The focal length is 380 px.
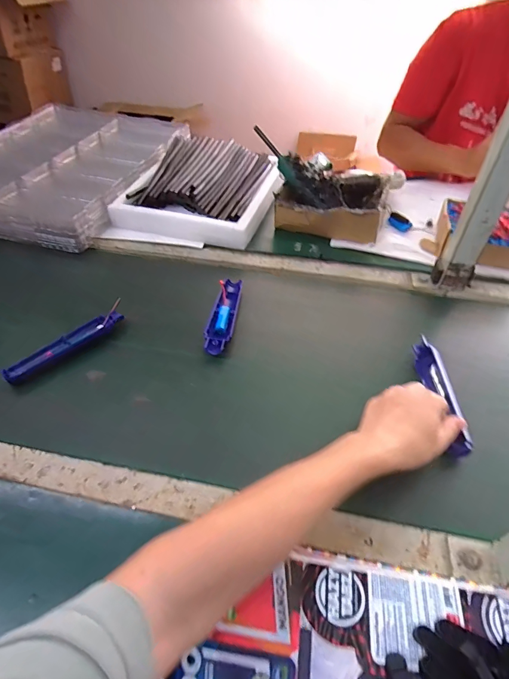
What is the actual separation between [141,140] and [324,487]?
1.12 metres

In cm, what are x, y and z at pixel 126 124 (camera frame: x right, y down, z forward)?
(-35.2, -59.5, 104.4)

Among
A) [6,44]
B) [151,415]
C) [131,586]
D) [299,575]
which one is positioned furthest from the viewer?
[6,44]

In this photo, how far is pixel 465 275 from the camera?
0.62 meters

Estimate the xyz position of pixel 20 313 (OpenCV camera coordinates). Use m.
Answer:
(-0.459, -0.051, 0.742)

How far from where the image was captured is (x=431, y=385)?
518mm

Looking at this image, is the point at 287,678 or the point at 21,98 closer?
the point at 287,678

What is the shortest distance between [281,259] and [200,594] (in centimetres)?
56.3

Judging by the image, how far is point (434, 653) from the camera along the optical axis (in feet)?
0.99

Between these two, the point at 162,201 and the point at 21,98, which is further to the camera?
the point at 21,98

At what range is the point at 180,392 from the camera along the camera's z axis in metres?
0.53

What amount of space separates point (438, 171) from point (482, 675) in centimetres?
106.2

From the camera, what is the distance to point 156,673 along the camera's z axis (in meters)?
0.23

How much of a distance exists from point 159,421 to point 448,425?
0.36 metres

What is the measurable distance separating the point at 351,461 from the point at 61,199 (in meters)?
0.90

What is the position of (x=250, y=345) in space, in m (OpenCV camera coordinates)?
(-0.007, 0.009, 0.582)

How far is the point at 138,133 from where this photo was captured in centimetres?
108.7

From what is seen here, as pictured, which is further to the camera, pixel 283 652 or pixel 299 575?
pixel 299 575

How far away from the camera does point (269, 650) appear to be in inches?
12.11

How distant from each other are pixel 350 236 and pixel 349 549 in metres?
0.54

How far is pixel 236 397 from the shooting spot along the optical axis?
587 millimetres

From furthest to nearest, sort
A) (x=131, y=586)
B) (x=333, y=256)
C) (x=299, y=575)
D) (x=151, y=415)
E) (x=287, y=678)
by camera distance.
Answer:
1. (x=333, y=256)
2. (x=151, y=415)
3. (x=299, y=575)
4. (x=287, y=678)
5. (x=131, y=586)

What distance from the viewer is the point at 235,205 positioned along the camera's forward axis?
0.78 meters
